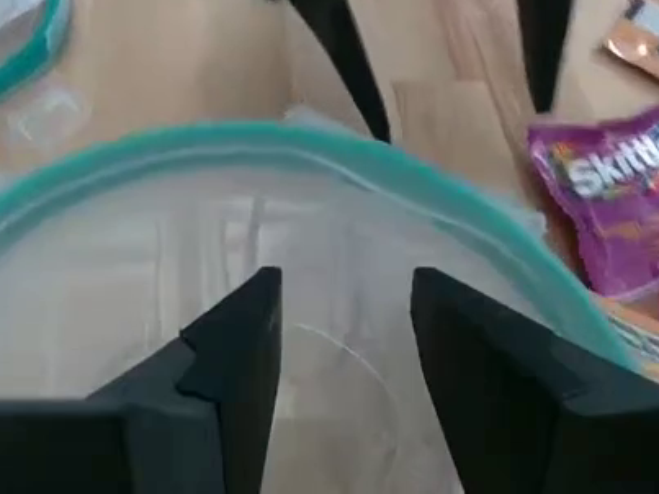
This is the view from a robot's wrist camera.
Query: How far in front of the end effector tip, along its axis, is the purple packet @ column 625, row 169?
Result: 4.4 in
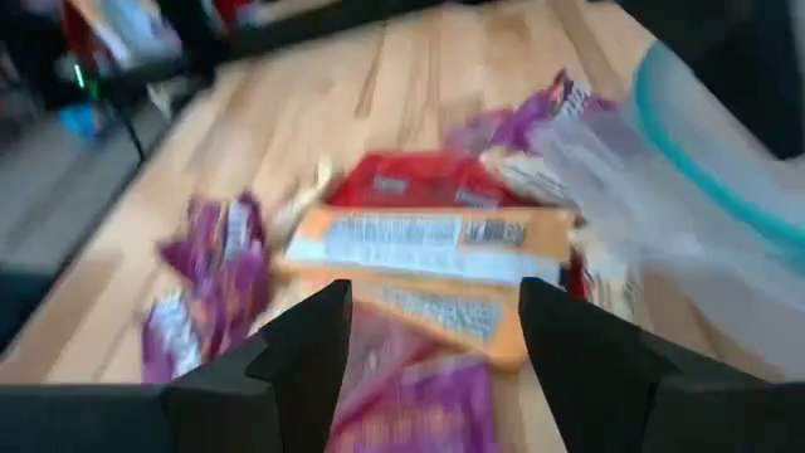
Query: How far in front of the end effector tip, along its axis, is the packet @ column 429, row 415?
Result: 0.9 in
